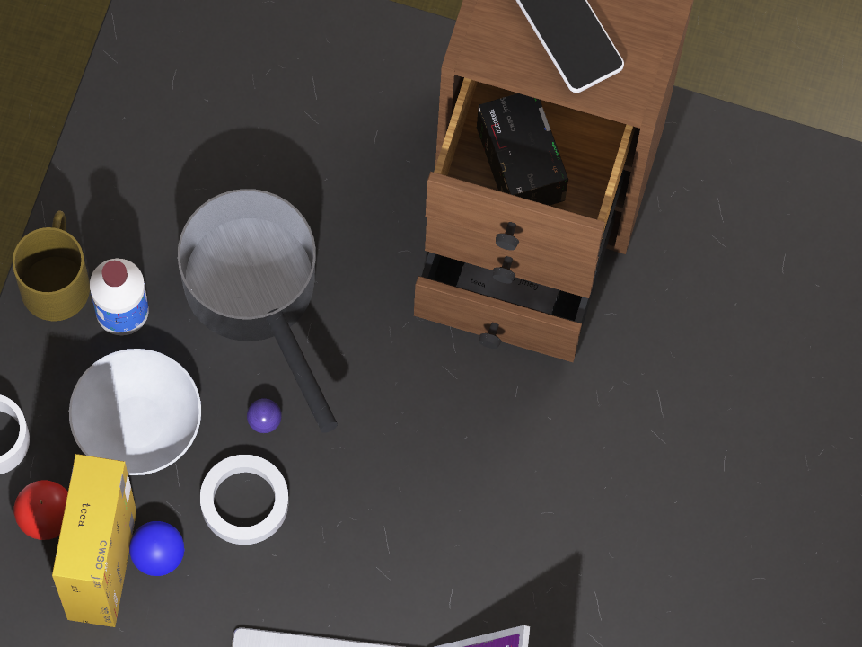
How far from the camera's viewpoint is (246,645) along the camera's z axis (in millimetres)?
4112

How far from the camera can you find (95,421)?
4197 millimetres

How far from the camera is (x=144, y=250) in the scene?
4279 millimetres

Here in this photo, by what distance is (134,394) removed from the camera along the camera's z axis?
421.5 centimetres

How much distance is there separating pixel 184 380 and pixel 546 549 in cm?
49.1

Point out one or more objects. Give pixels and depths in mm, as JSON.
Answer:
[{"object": "mug", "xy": [51, 272], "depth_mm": 4263}, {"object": "box", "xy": [94, 540], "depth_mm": 3928}]

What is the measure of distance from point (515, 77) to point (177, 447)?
2.165 feet

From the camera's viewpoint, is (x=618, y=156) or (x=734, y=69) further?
(x=734, y=69)

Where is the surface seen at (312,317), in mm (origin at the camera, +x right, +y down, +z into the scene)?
(-148, -7, 4256)

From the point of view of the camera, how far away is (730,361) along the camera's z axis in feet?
13.942

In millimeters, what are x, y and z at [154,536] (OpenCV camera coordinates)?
(-332, 257, 4095)

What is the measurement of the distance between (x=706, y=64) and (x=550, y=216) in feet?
4.808

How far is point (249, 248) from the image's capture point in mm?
4278

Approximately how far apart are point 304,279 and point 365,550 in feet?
1.168

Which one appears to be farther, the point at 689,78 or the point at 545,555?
the point at 689,78

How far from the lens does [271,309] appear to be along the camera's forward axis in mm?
4254

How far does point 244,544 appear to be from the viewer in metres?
4.160

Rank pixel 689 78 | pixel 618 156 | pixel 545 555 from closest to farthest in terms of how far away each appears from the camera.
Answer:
1. pixel 618 156
2. pixel 545 555
3. pixel 689 78
